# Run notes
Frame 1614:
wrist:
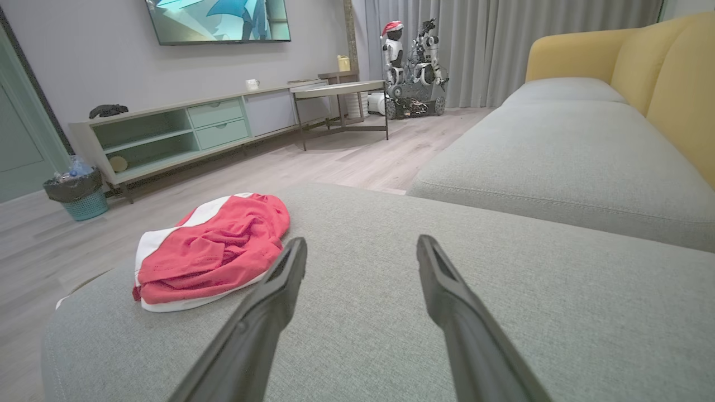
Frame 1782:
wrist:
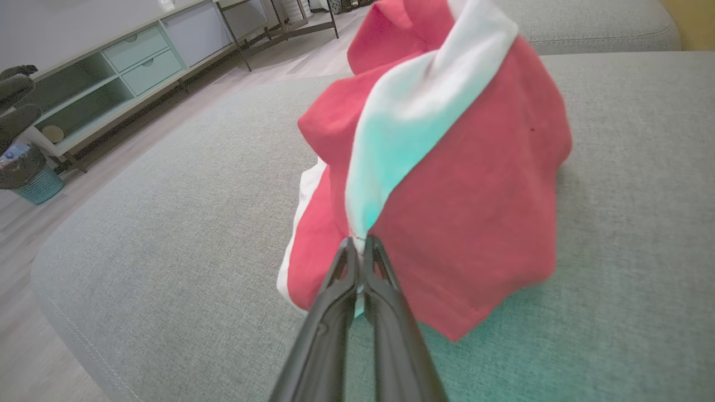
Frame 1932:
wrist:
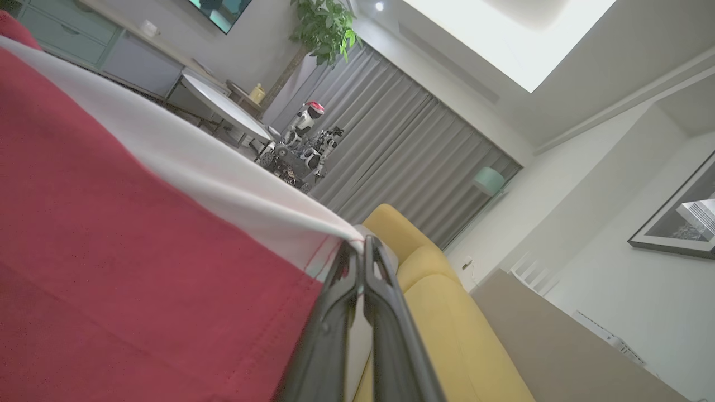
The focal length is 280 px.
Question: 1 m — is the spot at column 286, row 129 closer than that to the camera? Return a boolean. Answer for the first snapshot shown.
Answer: False

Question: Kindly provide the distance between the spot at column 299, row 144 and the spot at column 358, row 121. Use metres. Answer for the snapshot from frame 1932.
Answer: ~0.88 m.

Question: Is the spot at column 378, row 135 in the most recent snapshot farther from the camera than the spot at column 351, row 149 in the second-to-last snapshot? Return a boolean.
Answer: True

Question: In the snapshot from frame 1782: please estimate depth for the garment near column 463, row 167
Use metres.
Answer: ~0.10 m.

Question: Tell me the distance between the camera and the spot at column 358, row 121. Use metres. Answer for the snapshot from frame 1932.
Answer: ~3.77 m.

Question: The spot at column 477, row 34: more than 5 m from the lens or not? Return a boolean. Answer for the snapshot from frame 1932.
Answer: False

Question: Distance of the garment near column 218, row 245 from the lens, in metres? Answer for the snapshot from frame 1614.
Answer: ~0.31 m.

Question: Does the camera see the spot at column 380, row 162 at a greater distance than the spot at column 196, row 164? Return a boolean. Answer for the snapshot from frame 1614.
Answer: False

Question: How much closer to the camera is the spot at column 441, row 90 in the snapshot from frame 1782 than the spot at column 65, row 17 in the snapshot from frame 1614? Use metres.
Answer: 1.31 m.

